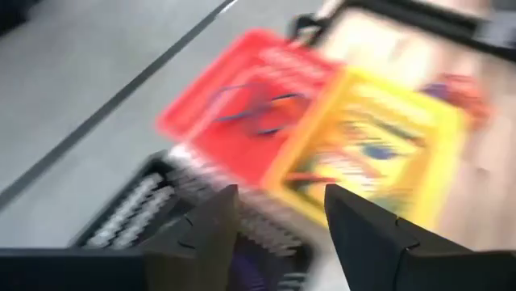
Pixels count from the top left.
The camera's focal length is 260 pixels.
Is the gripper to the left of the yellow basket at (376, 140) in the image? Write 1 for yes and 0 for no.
1
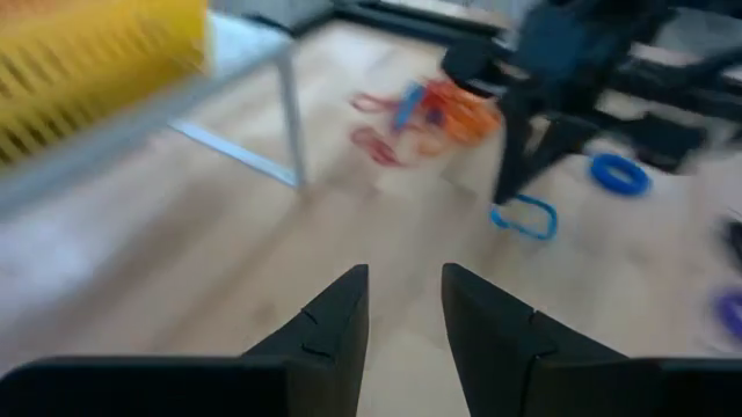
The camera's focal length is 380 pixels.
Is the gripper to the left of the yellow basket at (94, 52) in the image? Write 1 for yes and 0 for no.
0
